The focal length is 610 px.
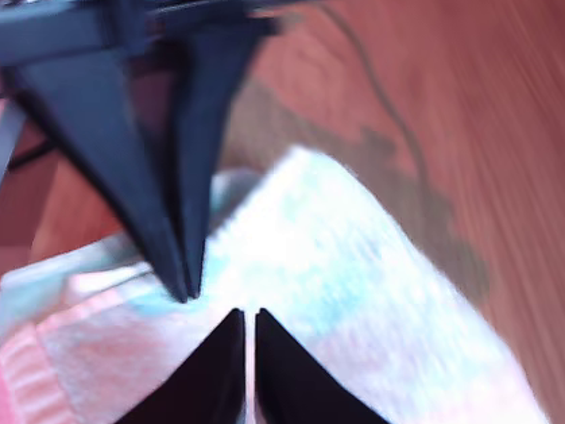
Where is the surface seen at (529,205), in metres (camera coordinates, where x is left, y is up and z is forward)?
(-0.093, 0.002, 0.239)

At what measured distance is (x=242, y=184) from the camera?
0.24 meters

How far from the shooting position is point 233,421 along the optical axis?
0.342 feet

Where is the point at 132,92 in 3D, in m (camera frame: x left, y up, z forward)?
(0.049, 0.039, 0.196)

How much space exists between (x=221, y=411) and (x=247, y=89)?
216 millimetres

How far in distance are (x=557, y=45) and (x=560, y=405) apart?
0.572 ft

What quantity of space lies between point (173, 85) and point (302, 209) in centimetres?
6.4

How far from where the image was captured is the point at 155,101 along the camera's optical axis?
18.0cm

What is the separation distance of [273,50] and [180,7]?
5.69 inches

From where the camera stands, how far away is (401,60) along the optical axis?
294 millimetres

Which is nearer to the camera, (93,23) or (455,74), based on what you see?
(93,23)

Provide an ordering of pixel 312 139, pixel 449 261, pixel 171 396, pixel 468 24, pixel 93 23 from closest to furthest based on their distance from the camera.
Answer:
pixel 171 396
pixel 93 23
pixel 449 261
pixel 312 139
pixel 468 24

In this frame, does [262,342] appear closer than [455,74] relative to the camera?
Yes

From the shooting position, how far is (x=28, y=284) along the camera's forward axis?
0.653 feet

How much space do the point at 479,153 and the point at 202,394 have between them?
19.6 cm

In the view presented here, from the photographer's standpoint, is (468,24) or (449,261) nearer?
(449,261)

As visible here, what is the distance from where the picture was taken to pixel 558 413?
0.19 m

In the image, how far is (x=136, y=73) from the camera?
0.624 feet

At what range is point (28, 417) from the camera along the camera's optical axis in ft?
0.54

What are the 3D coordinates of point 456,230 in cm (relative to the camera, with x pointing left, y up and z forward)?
(-6.5, -0.7, 23.4)

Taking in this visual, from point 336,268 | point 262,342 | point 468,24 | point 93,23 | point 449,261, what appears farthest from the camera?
point 468,24

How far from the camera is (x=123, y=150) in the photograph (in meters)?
0.16

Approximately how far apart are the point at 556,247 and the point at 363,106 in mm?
99
